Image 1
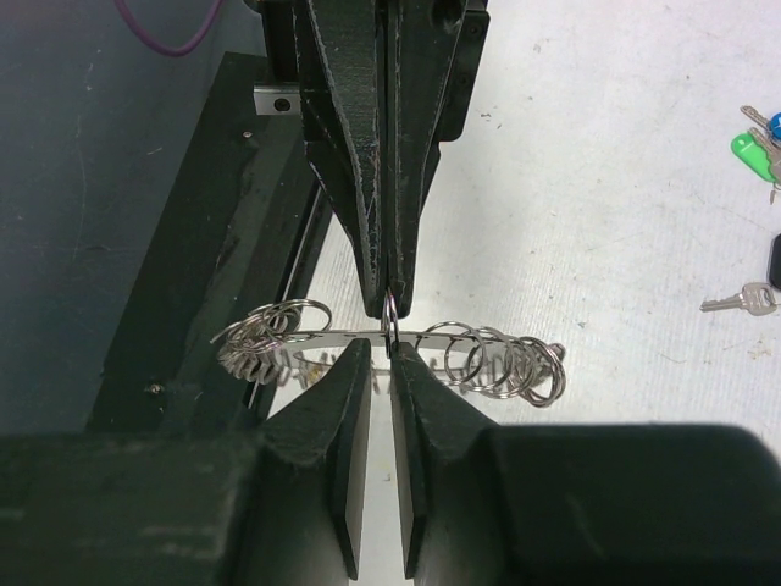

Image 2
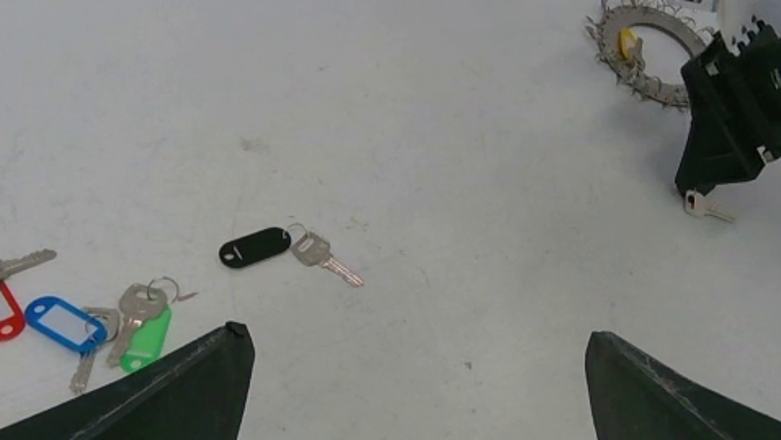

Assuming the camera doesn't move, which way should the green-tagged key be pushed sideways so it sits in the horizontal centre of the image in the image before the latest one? left
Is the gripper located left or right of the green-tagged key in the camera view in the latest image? right
